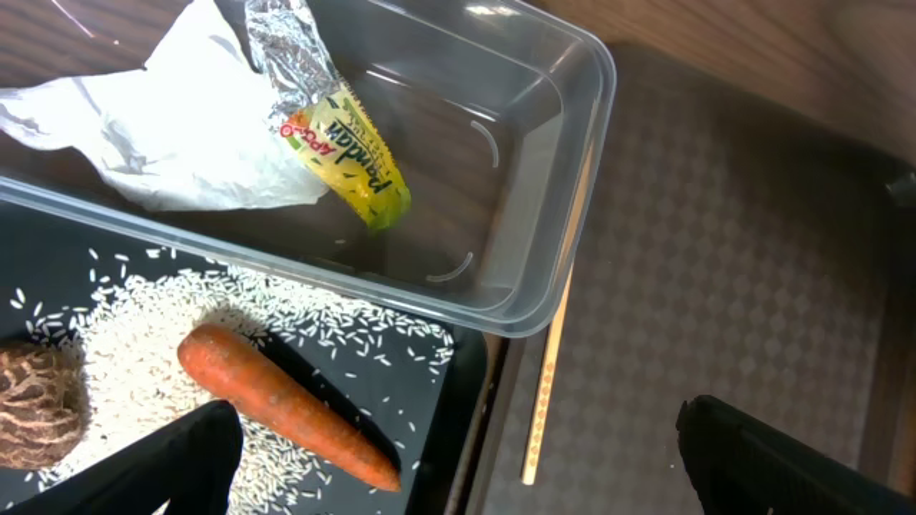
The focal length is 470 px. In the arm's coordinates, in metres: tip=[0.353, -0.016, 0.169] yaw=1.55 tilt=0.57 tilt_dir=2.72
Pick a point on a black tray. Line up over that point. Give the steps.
Black tray: at (46, 258)
Going straight down, the gripper lands at: (385, 335)
Offset right in the image ≈ -0.169 m
Offset up in the image ≈ 0.039 m
Image right, in the arm's axes = (cos(yaw), sin(yaw)) = (cos(1.55), sin(1.55)) = (0.021, 1.000)
Image up, in the arm's axes = (-sin(yaw), cos(yaw)) = (-1.000, 0.021)
Move = offset right × image right + offset up × image up = -0.169 × (0.021, 1.000) + 0.039 × (-1.000, 0.021) = (-0.043, -0.168) m
New position = tip + move = (0.353, -0.016) + (-0.043, -0.168) = (0.310, -0.184) m
Distance to move = √((-0.043)² + (-0.168)²) = 0.173 m
Lined up before the move (within 0.02 m)? 0.173 ≥ 0.02, so no
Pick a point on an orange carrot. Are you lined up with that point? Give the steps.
Orange carrot: at (236, 374)
Going straight down, the gripper lands at: (385, 335)
Offset right in the image ≈ -0.073 m
Offset up in the image ≈ -0.016 m
Image right, in the arm's axes = (cos(yaw), sin(yaw)) = (cos(1.55), sin(1.55)) = (0.021, 1.000)
Image up, in the arm's axes = (-sin(yaw), cos(yaw)) = (-1.000, 0.021)
Move = offset right × image right + offset up × image up = -0.073 × (0.021, 1.000) + (-0.016) × (-1.000, 0.021) = (0.014, -0.073) m
New position = tip + move = (0.353, -0.016) + (0.014, -0.073) = (0.367, -0.089) m
Distance to move = √(0.014² + (-0.073)²) = 0.074 m
Lined up (within 0.02 m)? 0.074 ≥ 0.02, so no
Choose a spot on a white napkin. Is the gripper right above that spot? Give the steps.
White napkin: at (163, 122)
Going straight down, the gripper lands at: (385, 335)
Offset right in the image ≈ -0.114 m
Offset up in the image ≈ 0.109 m
Image right, in the arm's axes = (cos(yaw), sin(yaw)) = (cos(1.55), sin(1.55)) = (0.021, 1.000)
Image up, in the arm's axes = (-sin(yaw), cos(yaw)) = (-1.000, 0.021)
Move = offset right × image right + offset up × image up = -0.114 × (0.021, 1.000) + 0.109 × (-1.000, 0.021) = (-0.111, -0.112) m
New position = tip + move = (0.353, -0.016) + (-0.111, -0.112) = (0.242, -0.128) m
Distance to move = √((-0.111)² + (-0.112)²) = 0.158 m
Lined up (within 0.02 m)? 0.158 ≥ 0.02, so no
